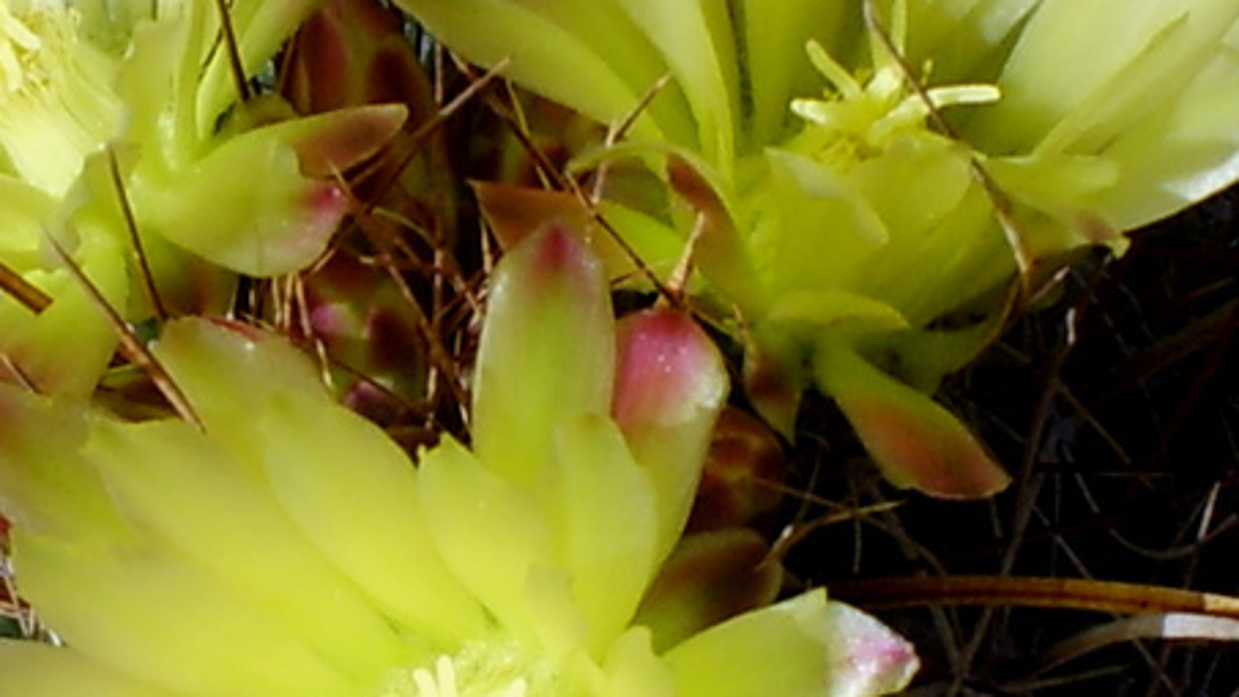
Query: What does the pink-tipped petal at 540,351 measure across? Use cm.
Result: 0.5 cm
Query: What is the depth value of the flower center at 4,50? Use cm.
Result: 16.2 cm
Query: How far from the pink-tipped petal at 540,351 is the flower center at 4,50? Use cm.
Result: 3.1 cm
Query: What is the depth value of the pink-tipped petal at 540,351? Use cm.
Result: 14.5 cm
